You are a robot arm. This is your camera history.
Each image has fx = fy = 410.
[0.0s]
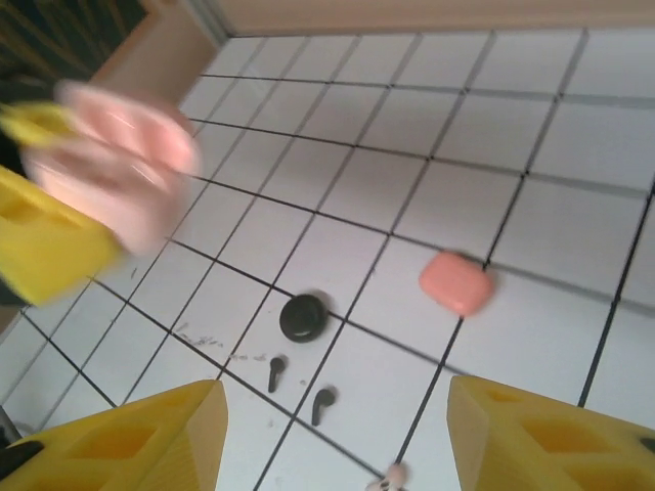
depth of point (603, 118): 0.38 m
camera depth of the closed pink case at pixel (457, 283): 0.34 m
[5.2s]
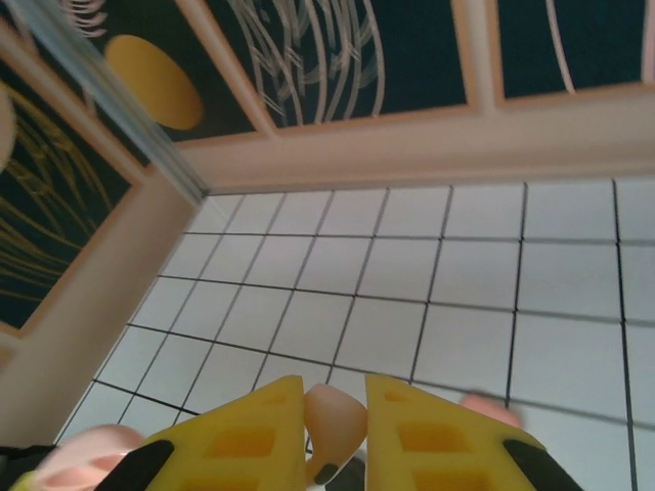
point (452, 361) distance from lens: 0.45 m
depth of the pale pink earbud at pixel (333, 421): 0.09 m
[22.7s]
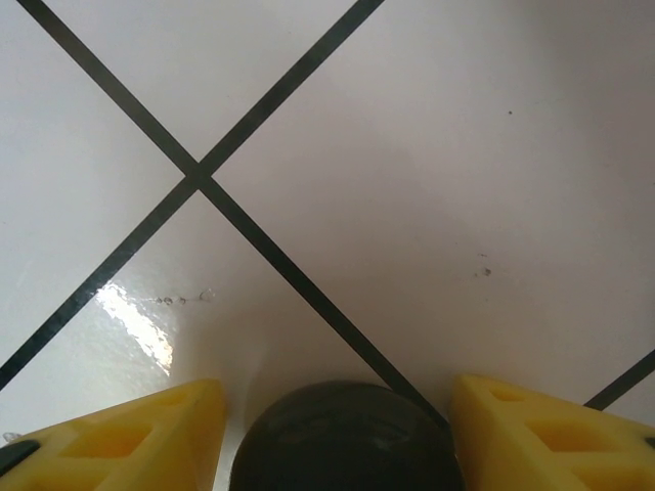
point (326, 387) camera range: 0.08 m
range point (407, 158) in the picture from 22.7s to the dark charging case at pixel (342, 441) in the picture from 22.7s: 0.06 m
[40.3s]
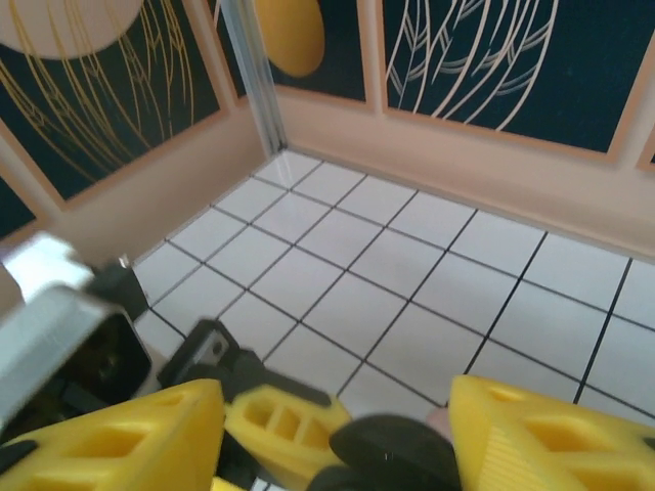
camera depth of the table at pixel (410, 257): 0.56 m
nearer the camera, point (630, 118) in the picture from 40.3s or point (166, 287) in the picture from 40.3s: point (630, 118) in the picture from 40.3s
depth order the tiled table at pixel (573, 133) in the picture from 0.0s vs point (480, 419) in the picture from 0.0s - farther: the tiled table at pixel (573, 133) in the picture from 0.0s
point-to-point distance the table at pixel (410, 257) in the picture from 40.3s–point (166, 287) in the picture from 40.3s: 0.36 m
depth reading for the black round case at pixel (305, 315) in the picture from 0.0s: 0.39 m
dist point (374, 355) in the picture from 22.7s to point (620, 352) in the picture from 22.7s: 0.05 m
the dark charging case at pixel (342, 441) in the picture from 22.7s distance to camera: 0.07 m
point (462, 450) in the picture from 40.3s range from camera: 0.09 m
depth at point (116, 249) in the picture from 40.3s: 0.68 m
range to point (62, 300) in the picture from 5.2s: 0.66 m
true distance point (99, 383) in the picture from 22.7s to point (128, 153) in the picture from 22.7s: 0.05 m
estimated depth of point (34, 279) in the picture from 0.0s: 0.13 m
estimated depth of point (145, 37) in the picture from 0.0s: 0.71 m
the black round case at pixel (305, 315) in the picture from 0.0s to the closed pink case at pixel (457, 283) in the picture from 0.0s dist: 0.14 m
